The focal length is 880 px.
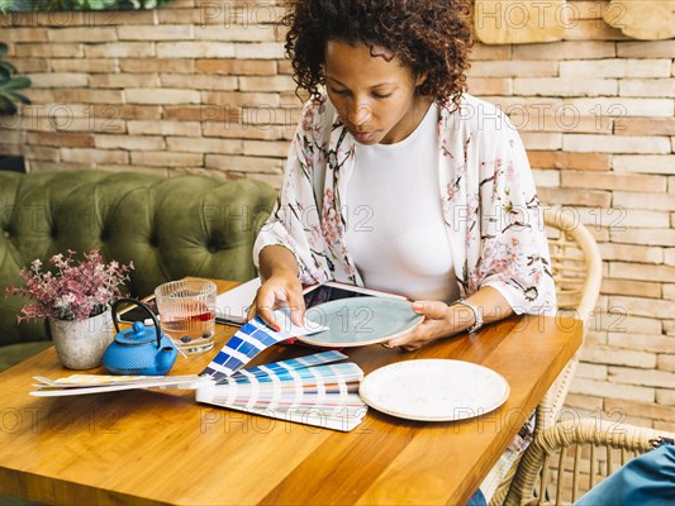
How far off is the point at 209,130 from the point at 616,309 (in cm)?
141

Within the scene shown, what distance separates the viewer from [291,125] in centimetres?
283

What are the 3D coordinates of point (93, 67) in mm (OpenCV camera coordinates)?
(-847, -643, 3040)

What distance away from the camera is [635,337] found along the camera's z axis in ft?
8.30

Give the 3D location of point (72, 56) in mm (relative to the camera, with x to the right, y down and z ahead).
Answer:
(-922, -686, 3057)

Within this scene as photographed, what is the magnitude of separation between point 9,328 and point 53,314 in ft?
4.46

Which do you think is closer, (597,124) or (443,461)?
(443,461)

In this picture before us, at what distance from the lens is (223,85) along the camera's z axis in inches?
113

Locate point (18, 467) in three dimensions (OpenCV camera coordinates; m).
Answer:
(-0.46, 0.31, 1.26)

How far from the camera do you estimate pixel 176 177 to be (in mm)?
2715

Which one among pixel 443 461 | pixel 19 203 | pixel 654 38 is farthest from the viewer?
pixel 19 203

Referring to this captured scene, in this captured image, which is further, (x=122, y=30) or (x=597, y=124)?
(x=122, y=30)

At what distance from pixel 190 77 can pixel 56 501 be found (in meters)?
1.91

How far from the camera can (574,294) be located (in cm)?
226

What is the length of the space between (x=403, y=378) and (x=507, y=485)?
1.49 feet

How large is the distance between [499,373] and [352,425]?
318 millimetres

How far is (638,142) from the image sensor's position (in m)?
2.39

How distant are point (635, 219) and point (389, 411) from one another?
1366 mm

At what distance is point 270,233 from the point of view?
1.98m

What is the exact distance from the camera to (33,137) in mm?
3212

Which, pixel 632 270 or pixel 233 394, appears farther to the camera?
pixel 632 270

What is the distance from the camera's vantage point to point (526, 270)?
5.78ft

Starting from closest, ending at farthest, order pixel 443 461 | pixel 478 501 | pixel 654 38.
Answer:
1. pixel 443 461
2. pixel 478 501
3. pixel 654 38
